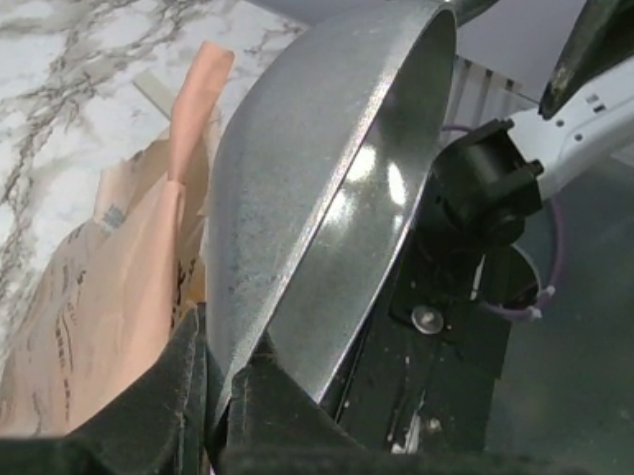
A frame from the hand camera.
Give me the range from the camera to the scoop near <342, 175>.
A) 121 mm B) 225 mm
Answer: A)
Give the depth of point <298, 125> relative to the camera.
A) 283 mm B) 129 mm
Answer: B)
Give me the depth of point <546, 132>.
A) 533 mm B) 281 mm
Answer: A)
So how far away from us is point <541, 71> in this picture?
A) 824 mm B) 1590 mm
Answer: A)
